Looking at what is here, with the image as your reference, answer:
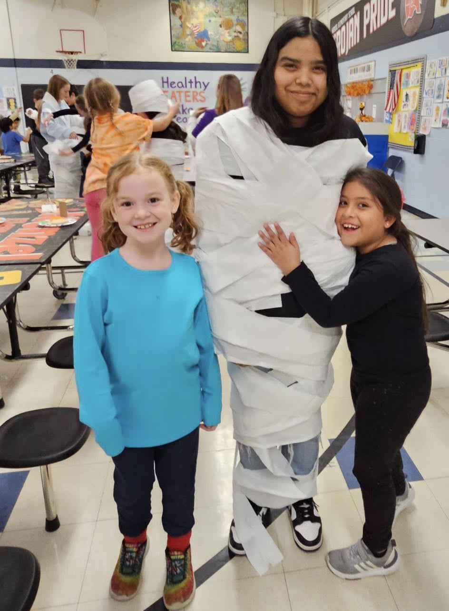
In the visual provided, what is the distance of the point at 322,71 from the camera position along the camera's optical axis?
107cm

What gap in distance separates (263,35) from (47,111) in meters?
6.69

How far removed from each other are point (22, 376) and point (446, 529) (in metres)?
2.06

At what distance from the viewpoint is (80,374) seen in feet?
3.46

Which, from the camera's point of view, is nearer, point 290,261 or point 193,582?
point 290,261

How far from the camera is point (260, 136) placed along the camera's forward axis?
3.63ft

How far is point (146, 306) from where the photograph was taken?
1.07m

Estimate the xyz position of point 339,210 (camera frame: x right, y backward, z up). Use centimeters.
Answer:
(28, -117, 24)

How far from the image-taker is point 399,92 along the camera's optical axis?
617cm

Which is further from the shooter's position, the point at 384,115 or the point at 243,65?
the point at 243,65

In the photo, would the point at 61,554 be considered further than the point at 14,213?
No

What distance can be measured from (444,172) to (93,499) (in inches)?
202

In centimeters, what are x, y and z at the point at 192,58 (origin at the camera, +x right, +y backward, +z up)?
(-66, -974, 508)

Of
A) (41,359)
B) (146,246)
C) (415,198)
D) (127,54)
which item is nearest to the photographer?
(146,246)

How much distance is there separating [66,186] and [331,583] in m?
4.57

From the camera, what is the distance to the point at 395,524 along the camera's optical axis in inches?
61.2

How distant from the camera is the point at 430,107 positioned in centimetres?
541

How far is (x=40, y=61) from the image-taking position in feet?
31.3

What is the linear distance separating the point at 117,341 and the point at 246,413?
0.44m

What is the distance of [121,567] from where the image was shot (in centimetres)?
133

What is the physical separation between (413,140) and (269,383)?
18.5ft

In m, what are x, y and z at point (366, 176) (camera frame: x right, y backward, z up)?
(0.34, -1.12, 0.31)

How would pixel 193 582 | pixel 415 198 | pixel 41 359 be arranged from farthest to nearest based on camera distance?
pixel 415 198 > pixel 41 359 > pixel 193 582
